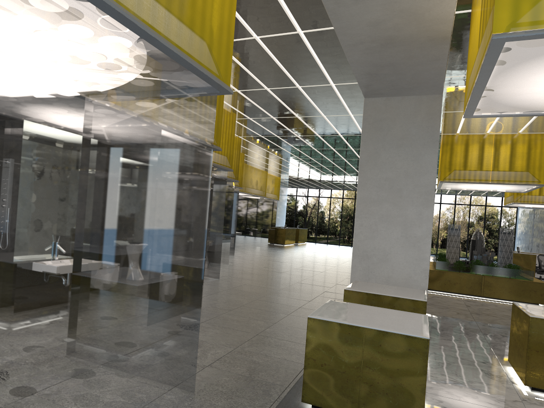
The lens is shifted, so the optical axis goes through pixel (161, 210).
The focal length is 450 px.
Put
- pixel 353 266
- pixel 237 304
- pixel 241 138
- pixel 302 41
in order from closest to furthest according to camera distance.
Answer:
pixel 302 41
pixel 353 266
pixel 237 304
pixel 241 138

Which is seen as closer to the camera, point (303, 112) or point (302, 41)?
point (302, 41)

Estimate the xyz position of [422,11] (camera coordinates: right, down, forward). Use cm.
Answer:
(366, -279, 637)

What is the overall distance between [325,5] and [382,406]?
527 cm

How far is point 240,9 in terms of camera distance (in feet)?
26.0

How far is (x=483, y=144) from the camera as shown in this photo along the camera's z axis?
16197 millimetres

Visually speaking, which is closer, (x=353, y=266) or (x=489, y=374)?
(x=489, y=374)

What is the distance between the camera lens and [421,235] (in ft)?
33.5

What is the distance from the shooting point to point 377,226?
1066cm

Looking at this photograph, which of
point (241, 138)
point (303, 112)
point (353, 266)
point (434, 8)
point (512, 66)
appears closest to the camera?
point (512, 66)

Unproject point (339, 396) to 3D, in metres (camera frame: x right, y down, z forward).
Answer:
(2.07, 2.18, 5.32)

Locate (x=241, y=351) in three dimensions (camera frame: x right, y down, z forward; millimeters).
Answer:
(1358, 2397, 7735)

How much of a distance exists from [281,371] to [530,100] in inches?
200

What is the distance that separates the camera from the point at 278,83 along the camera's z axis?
12.0 meters

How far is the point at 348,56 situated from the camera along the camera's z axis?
8.25 m

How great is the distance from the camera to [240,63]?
35.7 ft

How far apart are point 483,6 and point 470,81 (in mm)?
1277

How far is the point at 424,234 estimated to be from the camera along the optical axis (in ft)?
33.4

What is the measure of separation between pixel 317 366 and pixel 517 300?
14.8 metres

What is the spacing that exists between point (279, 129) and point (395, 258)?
8.96 meters

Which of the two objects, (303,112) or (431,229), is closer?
(431,229)

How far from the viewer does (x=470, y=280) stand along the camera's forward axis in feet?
54.2

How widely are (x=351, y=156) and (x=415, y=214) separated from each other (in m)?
14.8
